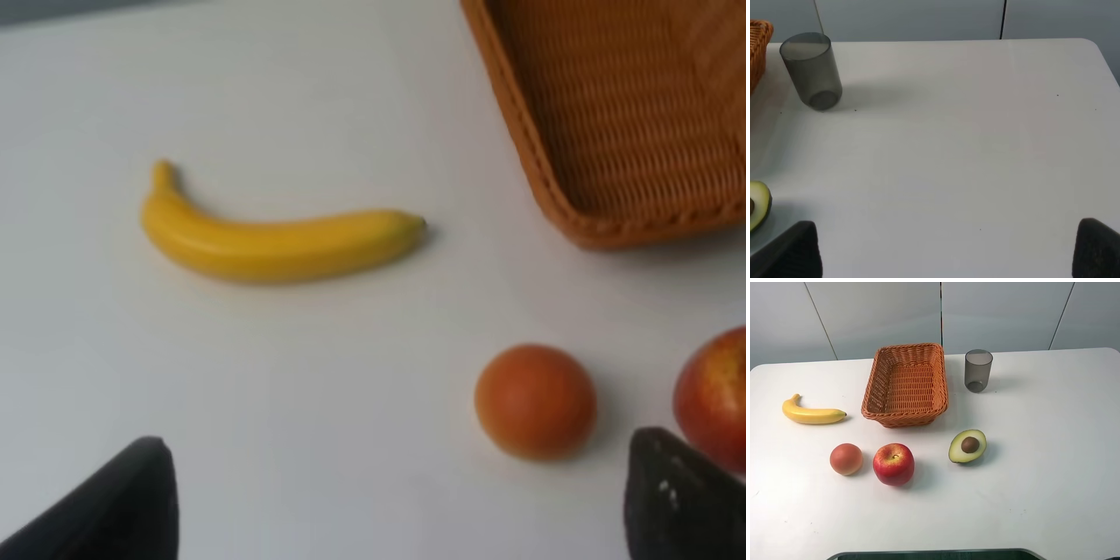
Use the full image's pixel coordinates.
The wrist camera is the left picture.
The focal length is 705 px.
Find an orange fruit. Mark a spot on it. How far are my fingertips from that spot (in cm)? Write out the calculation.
Where the fingertips would meet: pixel (398, 456), depth ~ 12.4 cm
Orange fruit: pixel (535, 400), depth ~ 37.2 cm
Forward = object depth - fingertip depth = 37.2 - 12.4 = 24.8 cm
Right of the fingertips ~ 7.9 cm
Down from the fingertips ~ 3.1 cm
Distance = sqrt(forward**2 + right**2 + down**2) = sqrt(24.8**2 + 7.9**2 + 3.1**2) = 26.2 cm
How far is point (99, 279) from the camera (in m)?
0.458
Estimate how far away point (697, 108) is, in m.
0.503
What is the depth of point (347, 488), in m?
0.398
